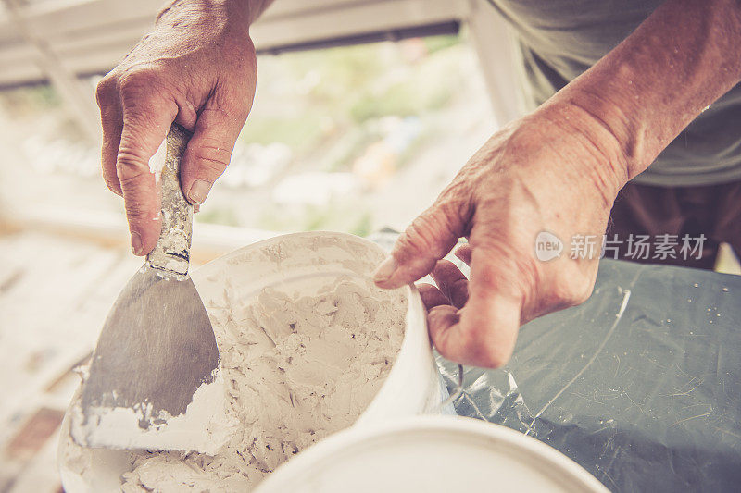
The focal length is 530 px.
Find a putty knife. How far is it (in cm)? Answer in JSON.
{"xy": [155, 348], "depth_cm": 31.8}
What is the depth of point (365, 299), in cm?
35.5
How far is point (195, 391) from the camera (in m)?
0.328
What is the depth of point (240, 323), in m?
0.374
